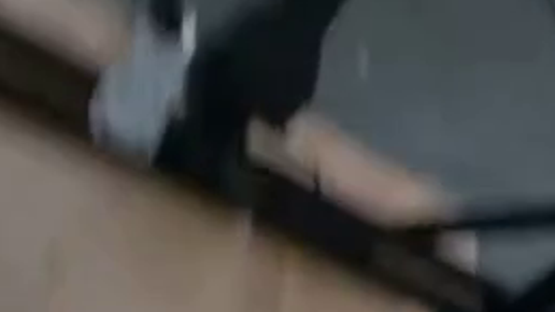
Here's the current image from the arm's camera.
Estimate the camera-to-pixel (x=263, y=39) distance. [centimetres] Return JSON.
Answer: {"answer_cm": 53.4}
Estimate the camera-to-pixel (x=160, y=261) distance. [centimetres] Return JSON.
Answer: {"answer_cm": 55.0}
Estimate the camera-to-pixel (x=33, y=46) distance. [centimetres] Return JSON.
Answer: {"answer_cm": 61.5}
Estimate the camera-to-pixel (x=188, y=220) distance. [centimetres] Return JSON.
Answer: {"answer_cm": 59.0}
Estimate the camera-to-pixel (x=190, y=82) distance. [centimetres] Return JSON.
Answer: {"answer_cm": 57.8}
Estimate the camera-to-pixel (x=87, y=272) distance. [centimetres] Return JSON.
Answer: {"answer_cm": 51.2}
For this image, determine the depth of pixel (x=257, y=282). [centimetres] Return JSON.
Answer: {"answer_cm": 58.4}
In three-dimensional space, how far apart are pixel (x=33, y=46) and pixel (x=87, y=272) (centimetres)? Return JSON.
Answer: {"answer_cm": 20.3}
